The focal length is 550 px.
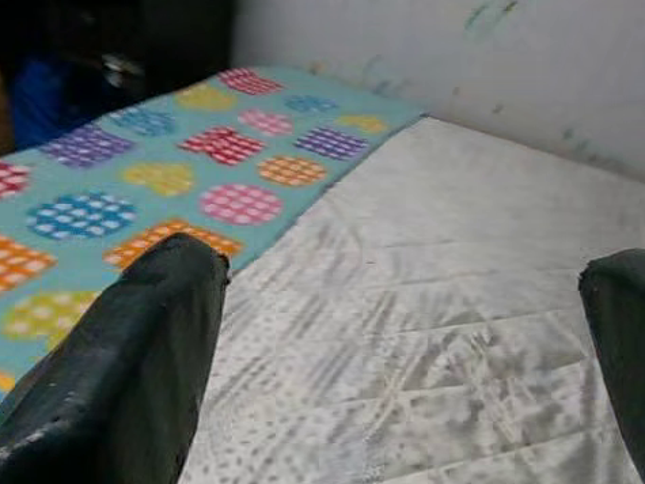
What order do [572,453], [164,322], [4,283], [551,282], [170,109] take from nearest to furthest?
[164,322] → [572,453] → [4,283] → [551,282] → [170,109]

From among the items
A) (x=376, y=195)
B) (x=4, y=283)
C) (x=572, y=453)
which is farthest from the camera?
(x=376, y=195)

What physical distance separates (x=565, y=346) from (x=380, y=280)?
0.830 feet

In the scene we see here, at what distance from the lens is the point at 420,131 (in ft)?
4.255

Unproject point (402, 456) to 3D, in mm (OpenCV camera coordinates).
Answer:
(76, 202, 517)

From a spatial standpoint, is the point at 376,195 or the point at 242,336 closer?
the point at 242,336

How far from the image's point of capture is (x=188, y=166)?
3.175 feet

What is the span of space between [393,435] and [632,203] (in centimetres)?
85.2

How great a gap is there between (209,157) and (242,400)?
1.843 feet

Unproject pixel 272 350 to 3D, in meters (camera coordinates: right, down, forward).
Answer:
(-0.055, 0.120, 0.619)

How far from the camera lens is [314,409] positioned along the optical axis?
552 millimetres

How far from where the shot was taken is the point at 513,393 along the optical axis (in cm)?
60.3

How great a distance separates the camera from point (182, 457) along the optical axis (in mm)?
85

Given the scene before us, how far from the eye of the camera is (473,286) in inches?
30.44

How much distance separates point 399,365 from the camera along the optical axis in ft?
2.037

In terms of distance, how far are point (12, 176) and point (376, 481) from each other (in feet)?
2.330

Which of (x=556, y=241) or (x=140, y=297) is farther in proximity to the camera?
(x=556, y=241)

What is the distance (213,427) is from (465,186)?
713 millimetres

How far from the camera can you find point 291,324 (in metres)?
0.659

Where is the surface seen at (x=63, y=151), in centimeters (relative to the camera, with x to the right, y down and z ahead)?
(-42.9, -14.9, 95.3)

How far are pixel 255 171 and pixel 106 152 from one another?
0.251 metres

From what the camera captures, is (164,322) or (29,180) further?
(29,180)

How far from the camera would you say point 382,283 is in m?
0.753
